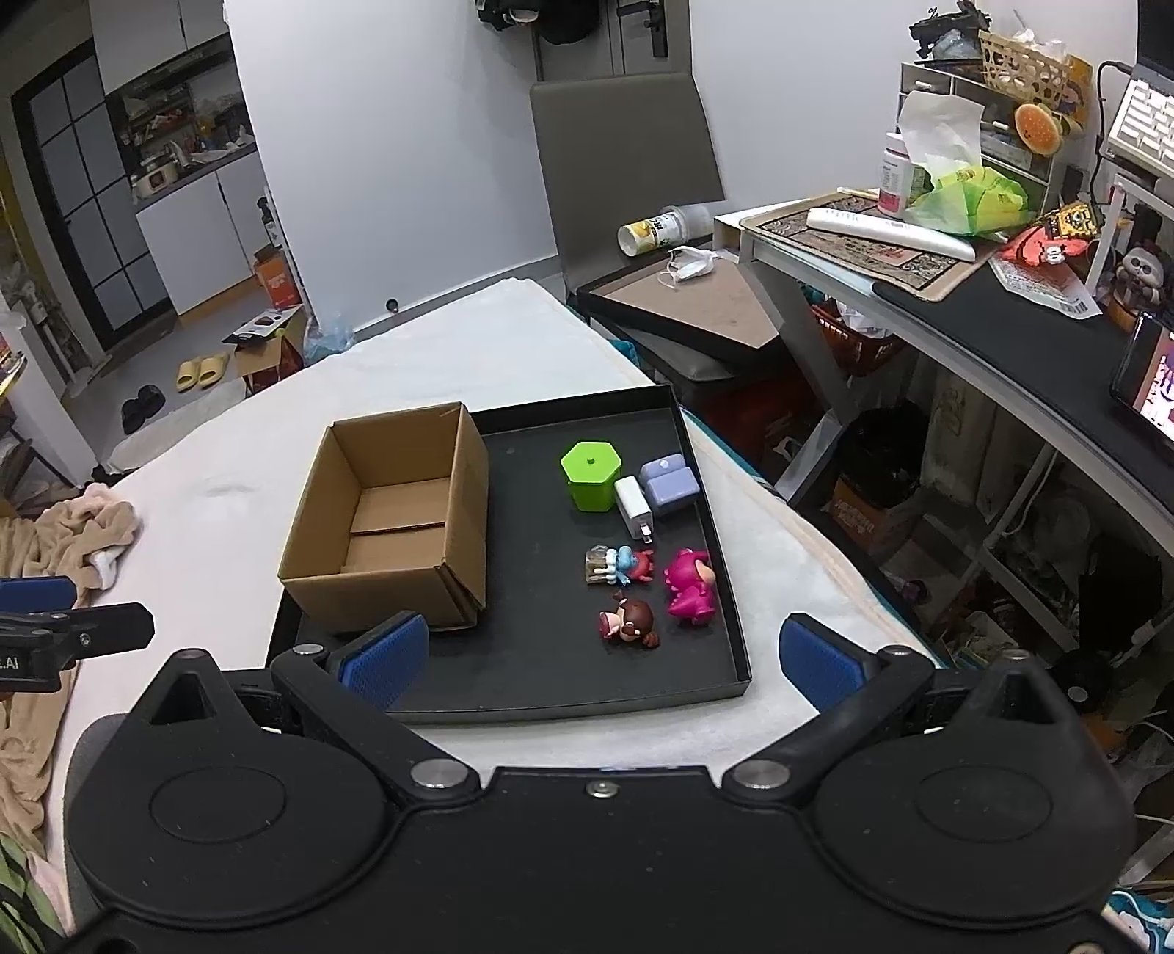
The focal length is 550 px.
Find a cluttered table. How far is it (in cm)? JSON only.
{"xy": [959, 299], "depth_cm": 35.0}
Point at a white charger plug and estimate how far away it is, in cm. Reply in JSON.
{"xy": [635, 507], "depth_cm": 49.0}
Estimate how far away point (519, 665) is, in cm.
42.9
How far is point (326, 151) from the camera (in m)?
1.246
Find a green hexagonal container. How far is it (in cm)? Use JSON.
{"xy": [591, 473], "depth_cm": 50.4}
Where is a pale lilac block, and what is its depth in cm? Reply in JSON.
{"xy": [668, 480], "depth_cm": 49.8}
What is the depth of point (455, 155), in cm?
146.9
